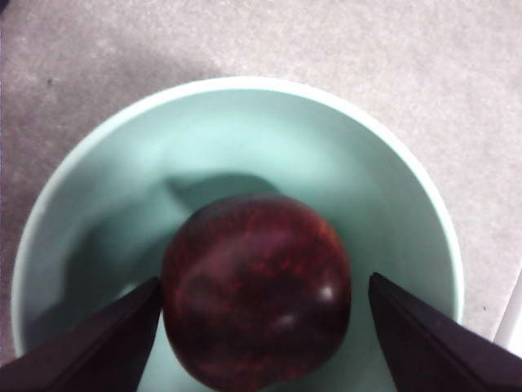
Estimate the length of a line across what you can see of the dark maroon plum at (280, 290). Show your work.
Physical span ≈ 5.3 cm
Edges: (163, 299), (350, 286)
Span in pixels = √((350 − 163)² + (299 − 286)²) = 187 px
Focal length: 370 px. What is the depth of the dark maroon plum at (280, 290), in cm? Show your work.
Distance from the camera = focal length × physical span / span in pixels = 370 × 5.3 / 187 = 10.5 cm
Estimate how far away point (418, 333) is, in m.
0.089
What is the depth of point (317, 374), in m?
0.141
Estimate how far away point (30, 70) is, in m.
0.146
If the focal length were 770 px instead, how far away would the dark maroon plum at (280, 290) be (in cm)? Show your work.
Distance from the camera = focal length × physical span / span in pixels = 770 × 5.3 / 187 = 21.8 cm
